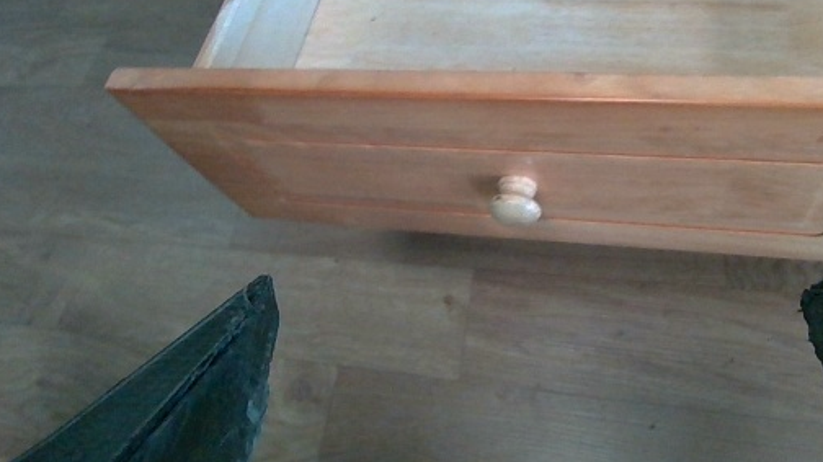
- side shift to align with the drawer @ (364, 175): 6.7 centimeters left.
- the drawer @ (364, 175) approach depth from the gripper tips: 20.8 centimeters.
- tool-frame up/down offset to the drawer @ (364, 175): 11.1 centimeters down.
